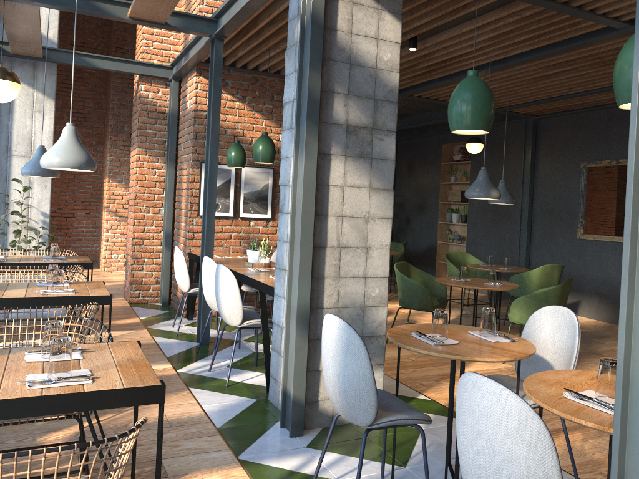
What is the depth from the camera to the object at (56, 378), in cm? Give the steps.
Opposite edges: (18, 382), (93, 376)
True size across the line of sight ≈ 26.2 cm
Size in the image = √((93 − 18)² + (382 − 376)²) = 75 px
Focal length ≈ 550 px
Distance from the camera = focal length × true size ÷ size in the image = 550 × 26.2 ÷ 75 = 192.1 cm
